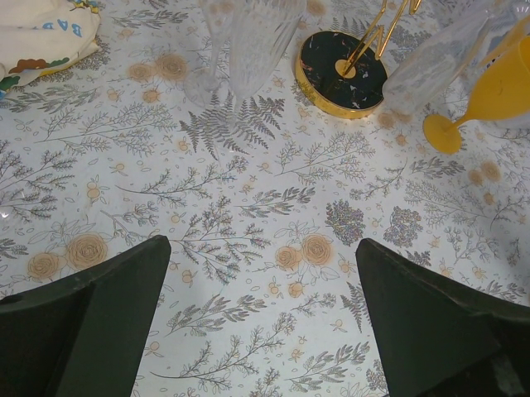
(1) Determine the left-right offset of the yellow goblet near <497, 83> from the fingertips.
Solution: right 30 cm
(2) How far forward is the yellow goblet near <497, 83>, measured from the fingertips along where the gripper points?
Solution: ~30 cm
